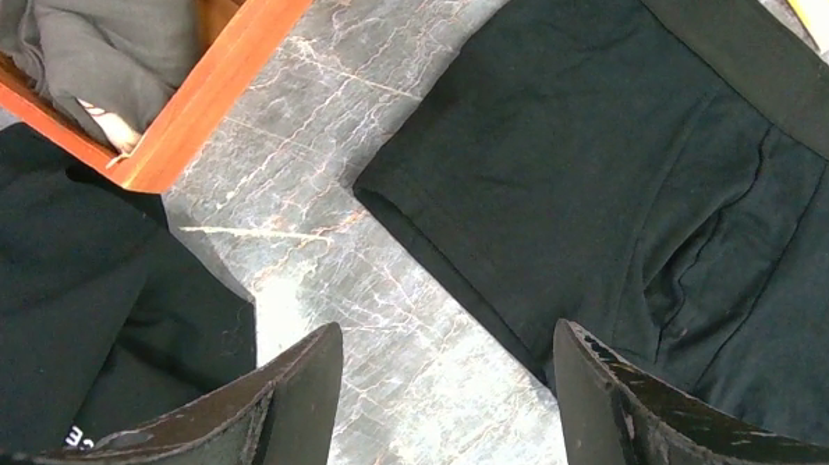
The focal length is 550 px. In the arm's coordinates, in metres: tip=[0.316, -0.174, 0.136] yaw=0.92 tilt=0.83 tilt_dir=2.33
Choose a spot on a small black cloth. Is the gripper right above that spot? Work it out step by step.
Small black cloth: at (119, 327)
Spot straight below the gripper: (405, 287)
Offset right in the picture ~ -0.119 m
Offset up in the picture ~ -0.011 m
Picture right, in the arm's axes = (cos(yaw), sin(yaw)) = (cos(0.92), sin(0.92)) = (0.606, 0.796)
Picture up, in the arm's axes = (-sin(yaw), cos(yaw)) = (-0.796, 0.606)
Move = offset right * picture right + offset up * picture up = -0.119 * (0.606, 0.796) + (-0.011) * (-0.796, 0.606) = (-0.063, -0.101) m
New position = tip + move = (0.316, -0.174) + (-0.063, -0.101) = (0.253, -0.275) m
Distance to move = sqrt((-0.063)**2 + (-0.101)**2) = 0.119 m
Lined up (within 0.02 m)? 0.119 >= 0.02, so no
